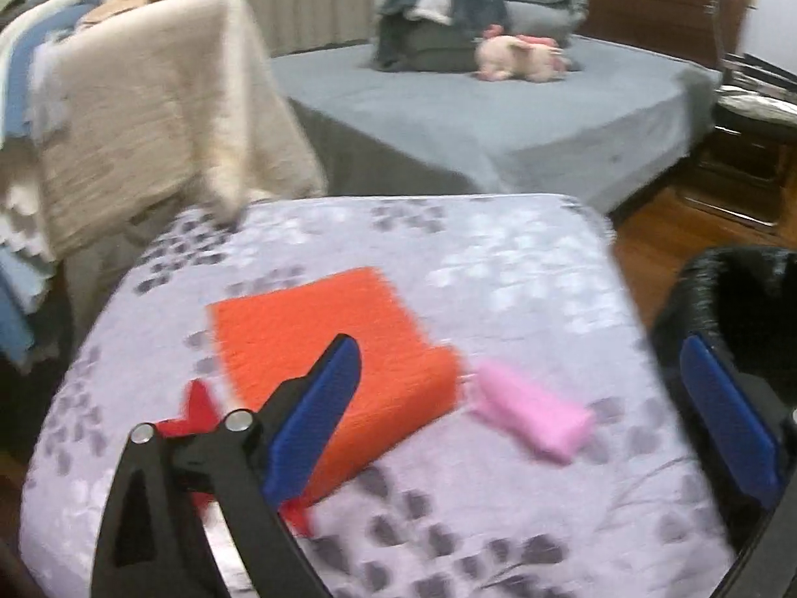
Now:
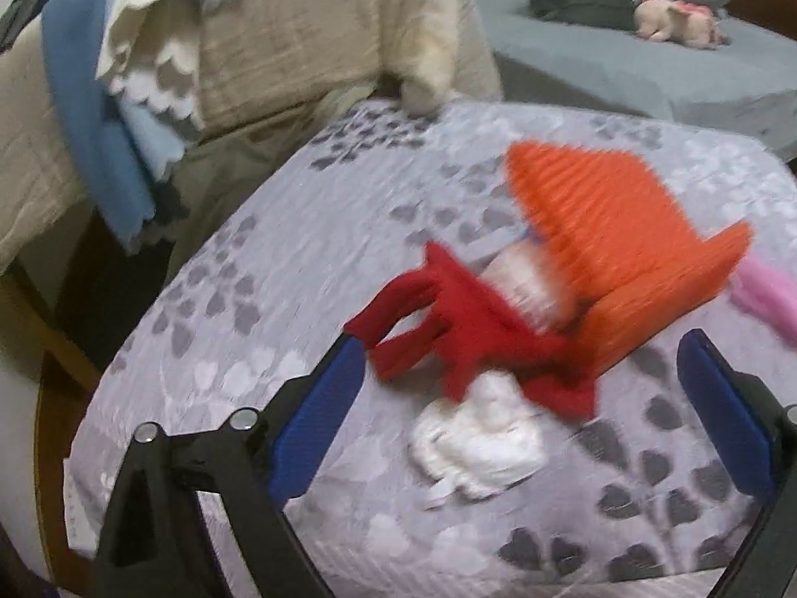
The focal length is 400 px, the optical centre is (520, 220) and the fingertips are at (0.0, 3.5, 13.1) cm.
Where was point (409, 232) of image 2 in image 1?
[197, 359]
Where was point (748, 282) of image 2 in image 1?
[487, 391]
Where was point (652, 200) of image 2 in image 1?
[369, 325]
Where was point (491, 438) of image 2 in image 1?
[225, 550]
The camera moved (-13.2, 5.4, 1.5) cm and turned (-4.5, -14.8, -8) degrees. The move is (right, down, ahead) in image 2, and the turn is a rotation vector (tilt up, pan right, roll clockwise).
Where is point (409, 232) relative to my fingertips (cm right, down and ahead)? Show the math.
In image 1: (197, 359)
Lens distortion: too large to triangulate
Depth ≈ 30.1 cm
Right of the camera ≈ -8.6 cm
Down from the camera ≈ 1.0 cm
From the fingertips = (right, down, depth) - fingertips = (-8.6, 1.0, 30.1) - (0.0, 3.5, 13.1) = (-8.6, -2.5, 17.0) cm
Between the fingers? no
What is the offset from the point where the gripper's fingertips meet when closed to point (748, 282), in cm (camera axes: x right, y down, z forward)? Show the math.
In image 1: (487, 391)
Lens distortion: too large to triangulate
Depth ≈ 24.5 cm
Right of the camera ≈ 16.0 cm
Down from the camera ≈ 4.3 cm
From the fingertips = (right, down, depth) - fingertips = (16.0, 4.3, 24.5) - (0.0, 3.5, 13.1) = (16.0, 0.8, 11.4) cm
Between the fingers? no
